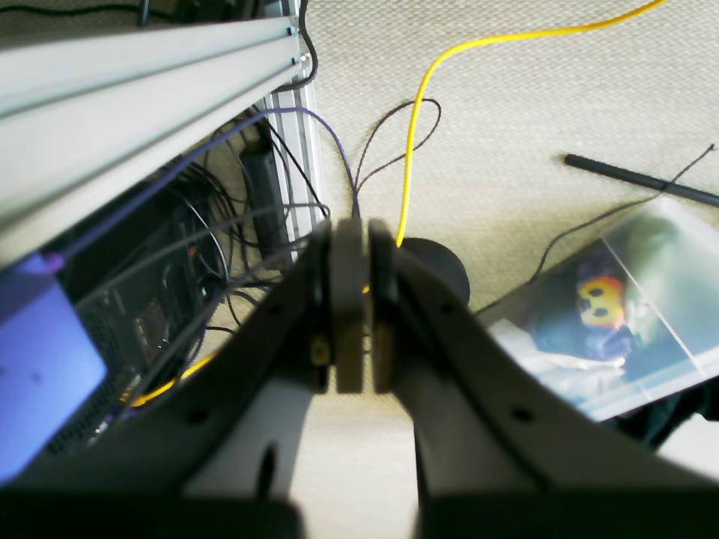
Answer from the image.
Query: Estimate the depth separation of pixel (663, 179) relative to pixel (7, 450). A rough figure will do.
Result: 52 centimetres, approximately.
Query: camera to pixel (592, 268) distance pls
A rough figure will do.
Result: Maybe 67 centimetres.
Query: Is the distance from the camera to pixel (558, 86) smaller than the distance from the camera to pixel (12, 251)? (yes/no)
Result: No
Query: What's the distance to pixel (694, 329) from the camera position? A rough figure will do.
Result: Pixel (694, 329) sits about 50 centimetres away.
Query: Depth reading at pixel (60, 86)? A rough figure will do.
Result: Pixel (60, 86) sits about 15 centimetres away.
